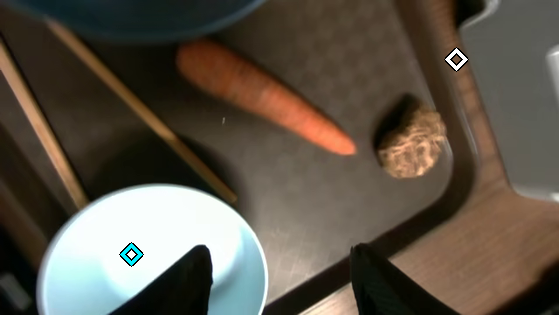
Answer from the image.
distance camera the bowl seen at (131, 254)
Around 19 centimeters.
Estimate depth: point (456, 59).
23 centimeters or so.
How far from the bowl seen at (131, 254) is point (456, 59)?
That's roughly 28 centimeters.
